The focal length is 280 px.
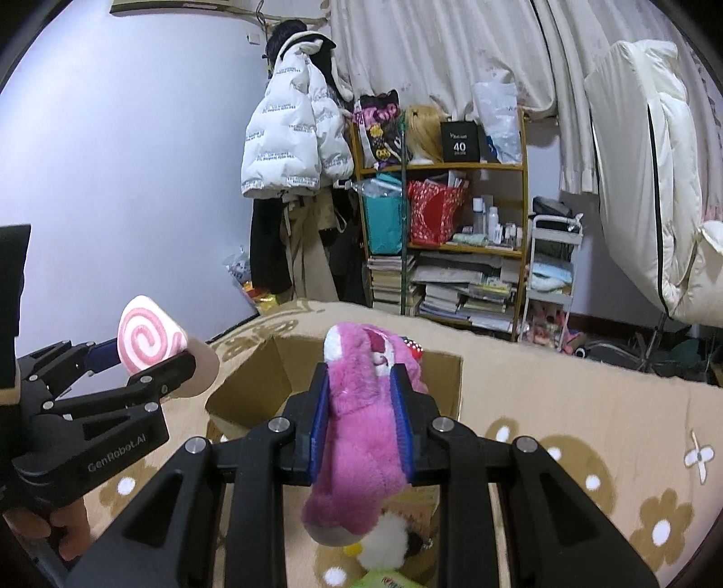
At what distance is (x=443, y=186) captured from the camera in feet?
3.153

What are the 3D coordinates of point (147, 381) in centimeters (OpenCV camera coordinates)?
(-11.1, 4.2, 11.1)

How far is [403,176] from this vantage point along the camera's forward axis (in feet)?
3.246

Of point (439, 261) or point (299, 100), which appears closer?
point (299, 100)

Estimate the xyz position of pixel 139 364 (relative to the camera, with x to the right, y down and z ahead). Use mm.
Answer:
(-147, 43, 140)

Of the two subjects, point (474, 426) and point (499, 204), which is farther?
point (499, 204)

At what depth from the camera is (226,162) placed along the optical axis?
115.0 centimetres

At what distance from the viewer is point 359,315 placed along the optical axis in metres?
0.631

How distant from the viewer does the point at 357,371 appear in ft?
0.358

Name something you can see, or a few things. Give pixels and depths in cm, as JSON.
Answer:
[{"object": "pink plush bear", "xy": [362, 430], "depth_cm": 9.6}, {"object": "beige flower-patterned carpet", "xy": [588, 407], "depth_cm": 28.5}, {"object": "box", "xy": [443, 376], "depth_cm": 29.7}]

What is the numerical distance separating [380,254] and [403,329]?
2.237 ft

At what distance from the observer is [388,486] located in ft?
0.282

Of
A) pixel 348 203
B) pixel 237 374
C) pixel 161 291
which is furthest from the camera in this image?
pixel 348 203

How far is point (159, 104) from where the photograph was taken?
0.785 m

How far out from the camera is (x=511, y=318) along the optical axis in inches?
40.81

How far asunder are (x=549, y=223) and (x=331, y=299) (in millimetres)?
988

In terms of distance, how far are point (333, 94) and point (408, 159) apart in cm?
48.8

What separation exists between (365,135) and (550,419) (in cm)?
110.3
